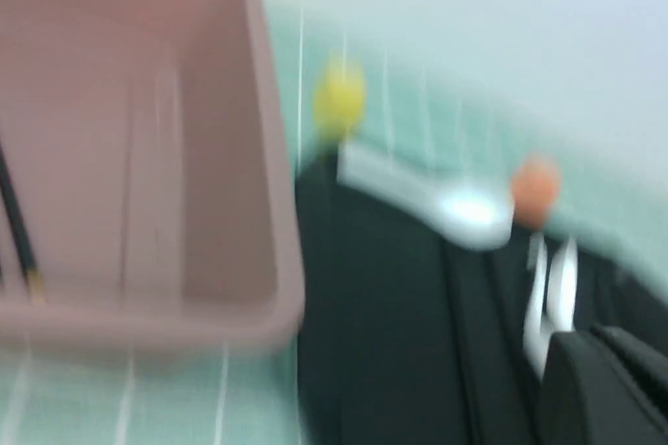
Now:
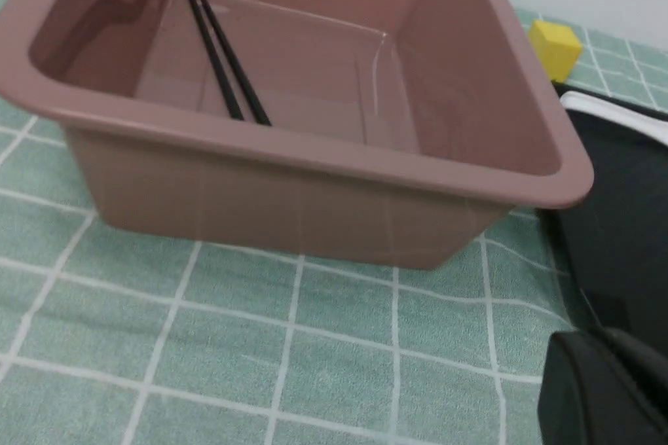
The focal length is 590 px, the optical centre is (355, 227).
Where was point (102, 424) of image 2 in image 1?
out of view
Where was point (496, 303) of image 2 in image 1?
[230, 395]
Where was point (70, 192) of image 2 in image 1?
out of view
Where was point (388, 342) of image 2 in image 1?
out of view
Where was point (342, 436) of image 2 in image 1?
out of view
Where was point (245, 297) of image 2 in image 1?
out of view
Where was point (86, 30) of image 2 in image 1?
out of view
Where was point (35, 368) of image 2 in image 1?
out of view
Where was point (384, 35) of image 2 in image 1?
[178, 96]
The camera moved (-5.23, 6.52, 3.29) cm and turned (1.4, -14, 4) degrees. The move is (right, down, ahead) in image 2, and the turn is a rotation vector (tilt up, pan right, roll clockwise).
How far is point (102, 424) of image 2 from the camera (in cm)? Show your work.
Same point in image 1: out of view, so can't triangulate
Estimated depth ≈ 20.3 cm
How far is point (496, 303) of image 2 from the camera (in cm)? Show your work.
Same point in image 1: (230, 395)
Lens distortion: small
Without the rotation = (230, 395) rotated by (-1.4, 14, -4) degrees = (388, 411)
Shift in x = 388 − 496 = -108 px
Pixels from centre = 388 − 355 = 33 px
Depth = (focal length × move right − pixels from centre × move ahead) ÷ shift = (590 × (-5.23) − 33 × 3.29) ÷ (-108) = (-3085.7 − 108.57) ÷ (-108) = -3194.27 ÷ (-108) = 29.6 cm
